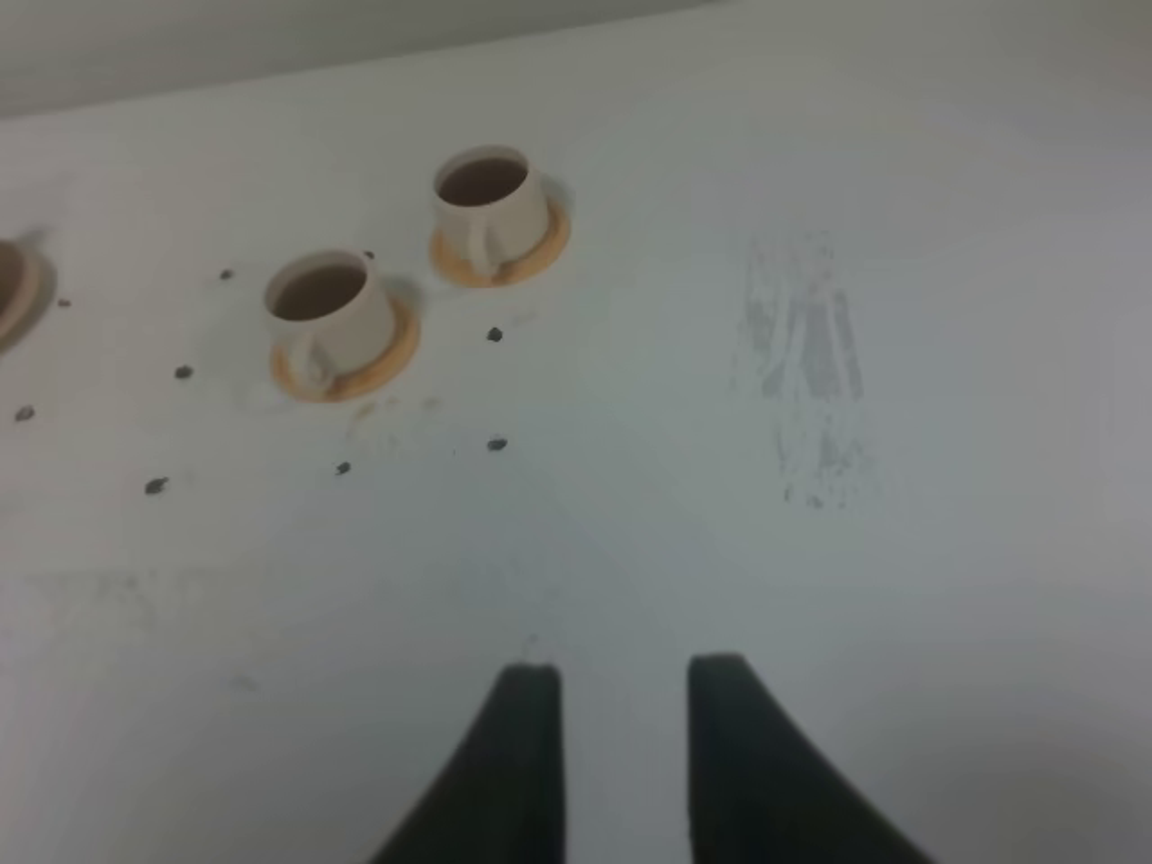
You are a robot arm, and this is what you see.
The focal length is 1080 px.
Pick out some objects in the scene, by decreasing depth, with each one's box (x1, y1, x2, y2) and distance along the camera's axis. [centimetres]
round wooden coaster: [428, 198, 571, 288], 57.0 cm
white mug: [434, 146, 549, 277], 56.5 cm
round wooden coaster: [270, 297, 419, 403], 53.8 cm
white mug: [265, 250, 396, 394], 49.2 cm

